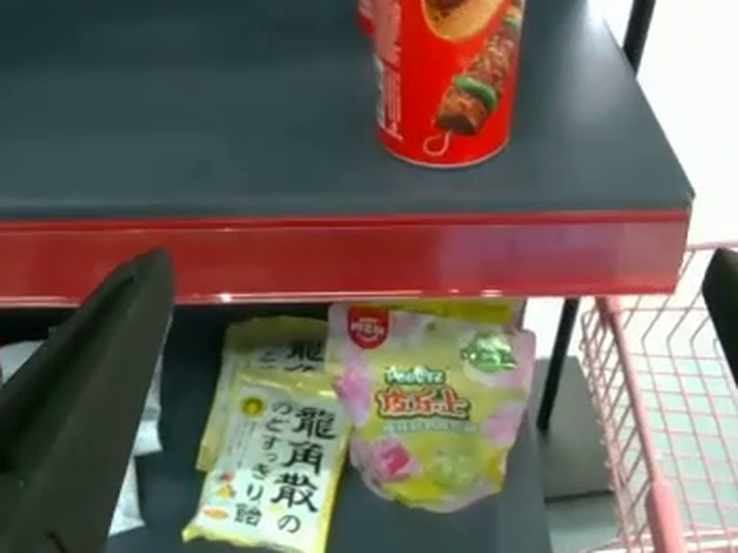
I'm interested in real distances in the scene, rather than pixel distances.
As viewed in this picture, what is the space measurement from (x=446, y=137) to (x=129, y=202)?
148 mm

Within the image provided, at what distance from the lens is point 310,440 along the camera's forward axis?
680 mm

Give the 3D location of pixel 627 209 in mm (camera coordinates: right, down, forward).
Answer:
(117, -30, 310)

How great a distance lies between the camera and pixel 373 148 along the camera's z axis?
34.3 cm

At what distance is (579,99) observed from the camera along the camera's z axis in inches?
14.59

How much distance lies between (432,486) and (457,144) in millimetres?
401

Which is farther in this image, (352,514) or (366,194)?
(352,514)

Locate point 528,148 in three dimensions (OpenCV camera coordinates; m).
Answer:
(0.079, -0.063, 0.339)

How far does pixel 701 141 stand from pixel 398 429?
5.917 feet

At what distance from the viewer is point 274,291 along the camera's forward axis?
324mm

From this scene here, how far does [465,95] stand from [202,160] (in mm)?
131

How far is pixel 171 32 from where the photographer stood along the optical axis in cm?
45.4

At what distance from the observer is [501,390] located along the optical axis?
0.555m

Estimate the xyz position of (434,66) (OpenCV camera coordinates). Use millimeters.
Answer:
(28, -89, 293)

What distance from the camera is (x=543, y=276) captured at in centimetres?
32.2

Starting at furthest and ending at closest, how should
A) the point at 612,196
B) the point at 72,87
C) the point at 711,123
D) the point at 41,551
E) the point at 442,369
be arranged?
the point at 711,123 > the point at 442,369 > the point at 72,87 > the point at 612,196 > the point at 41,551

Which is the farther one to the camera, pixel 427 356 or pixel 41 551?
pixel 427 356

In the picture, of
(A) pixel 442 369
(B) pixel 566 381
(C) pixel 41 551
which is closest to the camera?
(C) pixel 41 551

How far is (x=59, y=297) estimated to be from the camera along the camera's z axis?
0.325 m

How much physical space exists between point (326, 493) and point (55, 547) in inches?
23.33

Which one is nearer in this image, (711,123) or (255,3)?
(255,3)

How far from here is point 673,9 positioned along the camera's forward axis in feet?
8.504

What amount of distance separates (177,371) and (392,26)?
0.571m
